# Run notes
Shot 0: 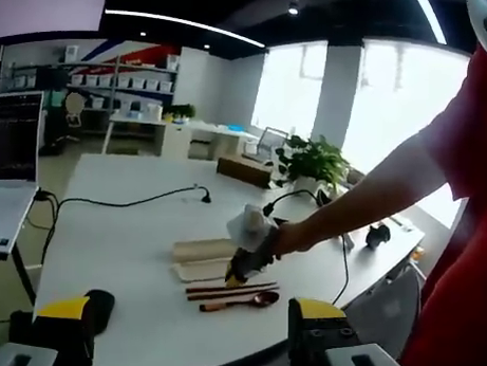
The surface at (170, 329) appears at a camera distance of 32 cm.
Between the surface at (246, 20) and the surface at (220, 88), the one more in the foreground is the surface at (246, 20).
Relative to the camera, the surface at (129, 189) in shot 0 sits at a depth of 78 cm.
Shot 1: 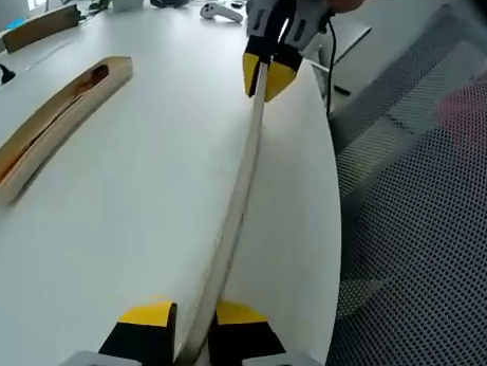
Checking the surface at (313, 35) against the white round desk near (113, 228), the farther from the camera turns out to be the surface at (313, 35).
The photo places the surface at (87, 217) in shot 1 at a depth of 13 cm.
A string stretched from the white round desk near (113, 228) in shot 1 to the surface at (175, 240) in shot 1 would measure 4 cm.
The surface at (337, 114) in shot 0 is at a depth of 285 cm.
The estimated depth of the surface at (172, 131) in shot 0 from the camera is 304 cm.
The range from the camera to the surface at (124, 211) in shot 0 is 63 cm.
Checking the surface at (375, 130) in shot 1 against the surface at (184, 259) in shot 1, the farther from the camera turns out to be the surface at (375, 130) in shot 1.
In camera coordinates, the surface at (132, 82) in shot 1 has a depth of 24 cm.
